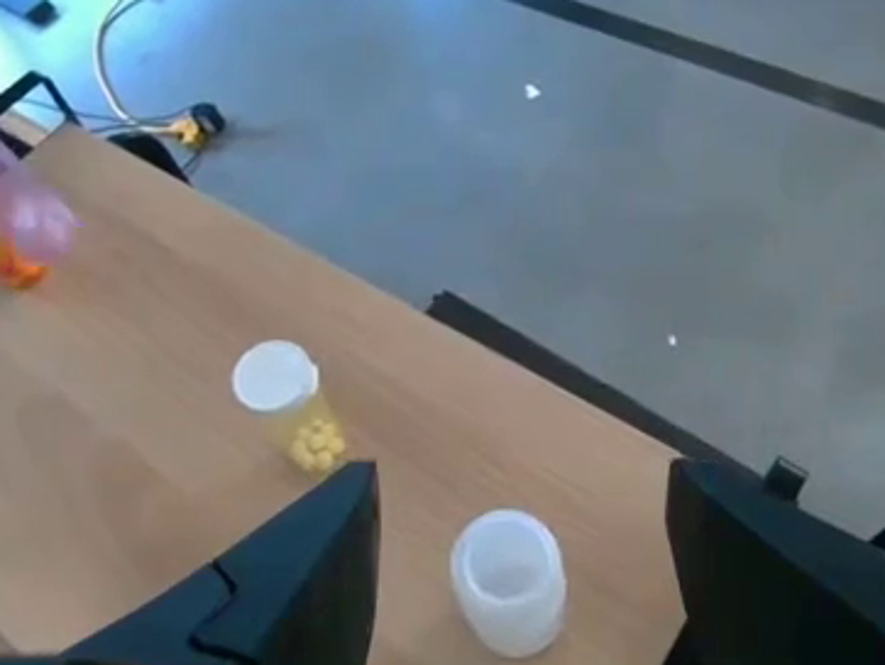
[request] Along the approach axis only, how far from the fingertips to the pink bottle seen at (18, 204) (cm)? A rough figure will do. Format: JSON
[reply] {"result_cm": 17}
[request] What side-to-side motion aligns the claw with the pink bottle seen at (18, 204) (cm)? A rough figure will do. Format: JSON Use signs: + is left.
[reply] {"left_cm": 16}
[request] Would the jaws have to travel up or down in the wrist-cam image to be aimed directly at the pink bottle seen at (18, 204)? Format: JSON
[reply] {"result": "up"}
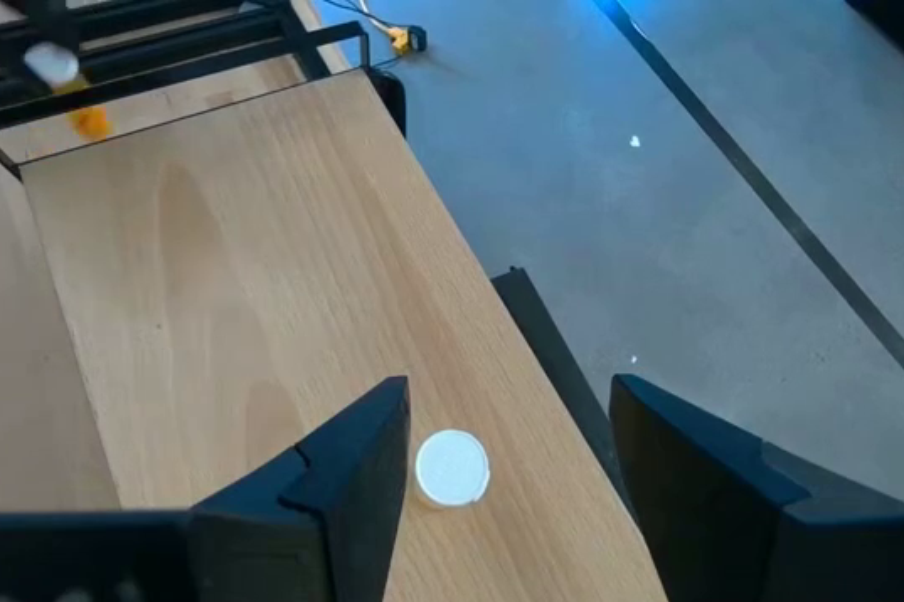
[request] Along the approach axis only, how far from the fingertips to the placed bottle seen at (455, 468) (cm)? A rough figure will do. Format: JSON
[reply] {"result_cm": 6}
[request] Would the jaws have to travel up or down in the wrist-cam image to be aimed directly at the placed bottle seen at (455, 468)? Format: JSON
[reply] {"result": "down"}
